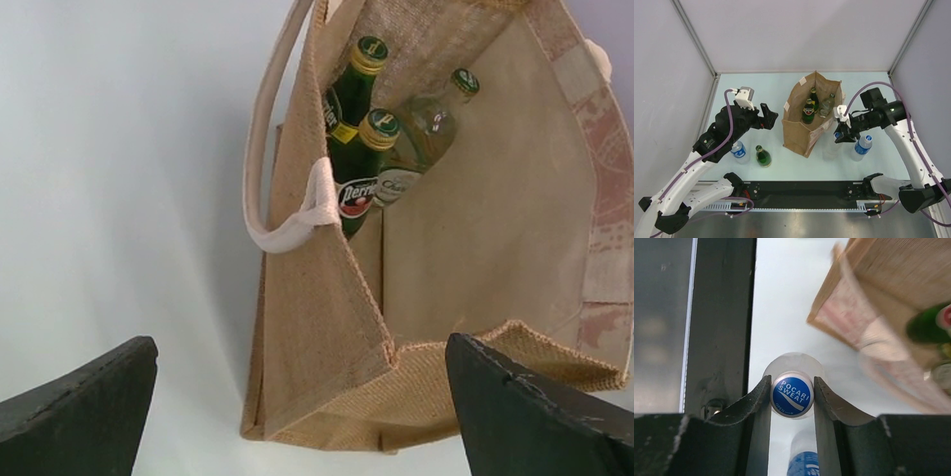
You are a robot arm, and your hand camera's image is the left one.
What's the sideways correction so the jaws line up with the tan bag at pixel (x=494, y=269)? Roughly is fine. Just about 162 mm right.
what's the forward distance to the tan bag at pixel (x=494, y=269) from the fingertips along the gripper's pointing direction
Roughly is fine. Around 197 mm forward.
